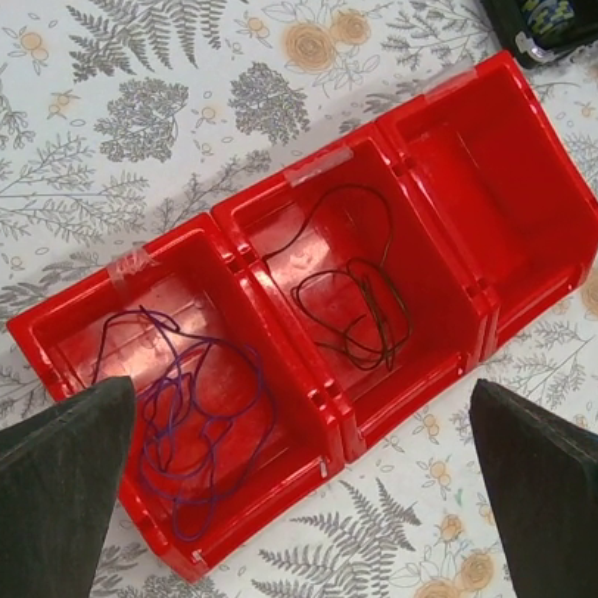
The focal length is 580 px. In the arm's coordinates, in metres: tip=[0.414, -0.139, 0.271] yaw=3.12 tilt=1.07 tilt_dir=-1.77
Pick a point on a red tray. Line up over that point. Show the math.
Red tray: at (498, 221)
Going straight down, the gripper lands at: (194, 407)
Offset right in the image ~ 0.236 m
Offset up in the image ~ 0.151 m
Image right, in the arm's axes = (cos(yaw), sin(yaw)) = (cos(3.12), sin(3.12)) = (-1.000, 0.022)
Image up, in the arm's axes = (-sin(yaw), cos(yaw)) = (-0.022, -1.000)
Move = offset right * image right + offset up * image up = 0.236 * (-1.000, 0.022) + 0.151 * (-0.022, -1.000) = (-0.239, -0.146) m
New position = tip + move = (0.414, -0.139) + (-0.239, -0.146) = (0.175, -0.285) m
Distance to move = sqrt((-0.239)**2 + (-0.146)**2) = 0.280 m
Already lined up (within 0.02 m)? 0.280 >= 0.02, so no
